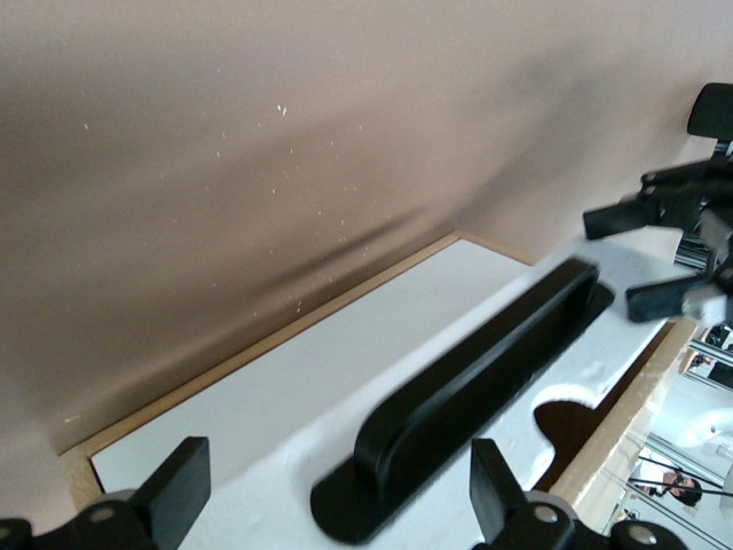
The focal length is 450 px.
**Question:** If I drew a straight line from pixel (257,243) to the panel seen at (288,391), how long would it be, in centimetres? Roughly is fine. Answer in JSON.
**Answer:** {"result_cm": 9}

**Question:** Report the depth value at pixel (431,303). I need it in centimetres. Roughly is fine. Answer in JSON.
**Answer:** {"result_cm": 33}

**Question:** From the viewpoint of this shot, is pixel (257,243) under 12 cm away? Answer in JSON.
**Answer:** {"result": false}

